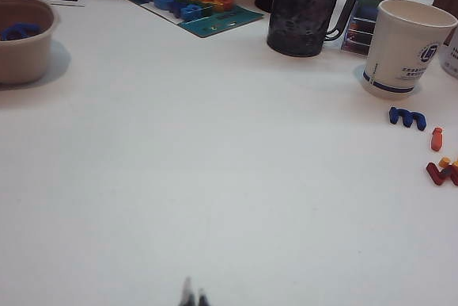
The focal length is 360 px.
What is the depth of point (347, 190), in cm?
27.9
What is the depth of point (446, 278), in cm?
22.8
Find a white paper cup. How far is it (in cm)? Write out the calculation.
Pixel: (412, 29)
Opposite edges: (399, 98), (420, 3)
Size in pixels = sqrt((420 - 399)^2 + (98 - 3)^2) = 97 px
Real size ≈ 9.9 cm
Distance = focal length * real size / size in pixels = 360 * 9.9 / 97 = 36.7 cm
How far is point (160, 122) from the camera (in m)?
0.319
